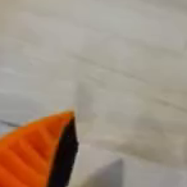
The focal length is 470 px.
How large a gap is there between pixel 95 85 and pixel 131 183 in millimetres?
81

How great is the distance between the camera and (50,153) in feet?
0.631

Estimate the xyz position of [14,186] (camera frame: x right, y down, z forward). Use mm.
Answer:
(-28, 34, 180)

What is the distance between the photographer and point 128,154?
348 mm

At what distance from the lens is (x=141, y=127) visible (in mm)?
355

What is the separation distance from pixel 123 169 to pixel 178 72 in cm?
8.9

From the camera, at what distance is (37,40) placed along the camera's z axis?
0.382m

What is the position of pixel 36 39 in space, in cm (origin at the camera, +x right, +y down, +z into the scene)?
(-4.3, -4.3, 38.3)

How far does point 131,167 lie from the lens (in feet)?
1.132

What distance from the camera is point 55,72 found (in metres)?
0.373

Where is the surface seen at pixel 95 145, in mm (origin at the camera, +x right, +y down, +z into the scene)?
(2, 39, 352)

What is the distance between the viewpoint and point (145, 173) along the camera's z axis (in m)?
0.343

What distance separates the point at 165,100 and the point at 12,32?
132mm

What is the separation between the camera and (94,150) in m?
0.351

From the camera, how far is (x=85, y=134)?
0.355 meters
